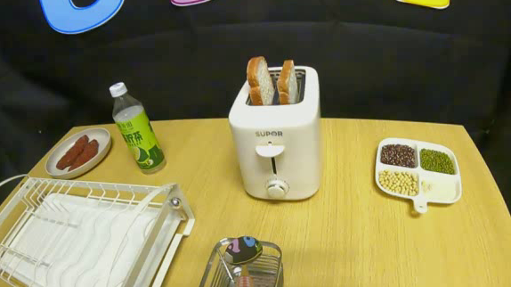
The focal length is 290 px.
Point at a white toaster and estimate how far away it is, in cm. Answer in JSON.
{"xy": [273, 127], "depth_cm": 34.6}
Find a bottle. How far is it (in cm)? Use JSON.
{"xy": [131, 118], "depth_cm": 46.2}
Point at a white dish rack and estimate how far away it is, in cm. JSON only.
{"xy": [80, 241], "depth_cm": 42.7}
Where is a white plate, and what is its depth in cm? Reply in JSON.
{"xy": [100, 135], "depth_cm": 68.4}
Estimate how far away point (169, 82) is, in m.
0.689
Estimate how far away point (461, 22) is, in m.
0.444
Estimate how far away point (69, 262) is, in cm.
39.6
